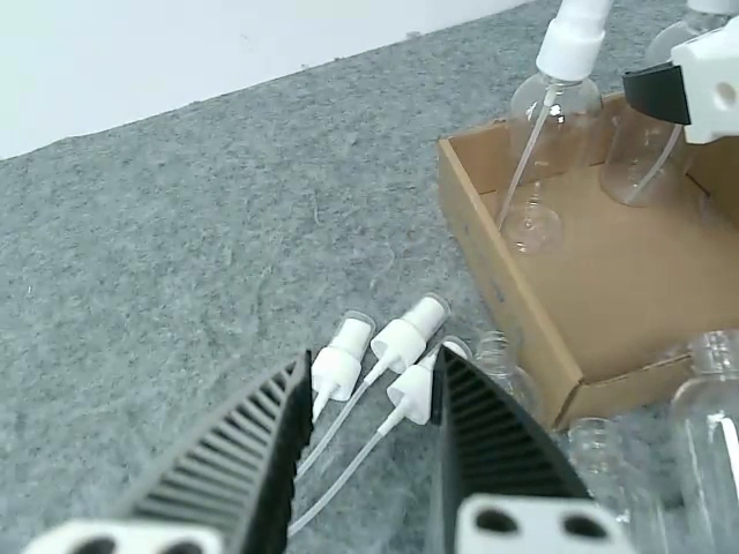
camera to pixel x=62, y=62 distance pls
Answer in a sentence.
It's about 15.7 inches away.
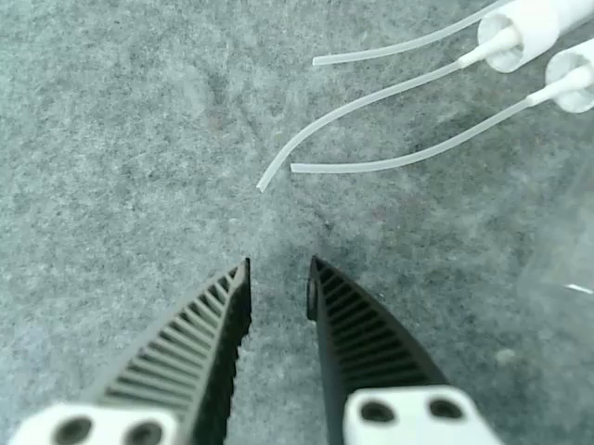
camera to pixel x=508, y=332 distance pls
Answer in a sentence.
It's about 5.4 inches away.
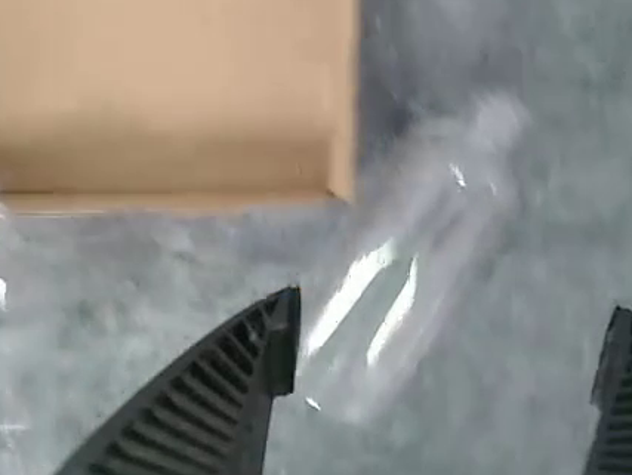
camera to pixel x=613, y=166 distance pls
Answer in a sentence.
It's about 8.8 inches away.
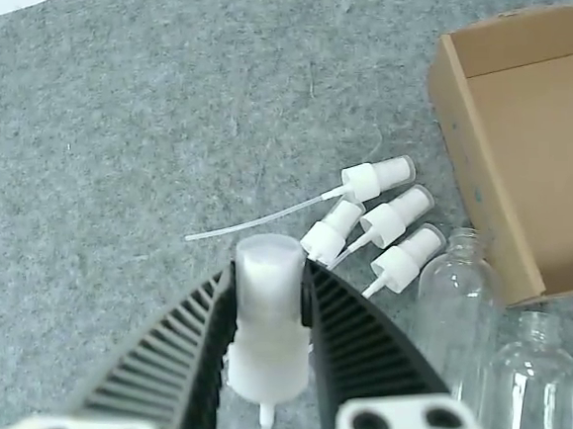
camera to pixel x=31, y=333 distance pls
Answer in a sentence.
It's about 12.8 inches away.
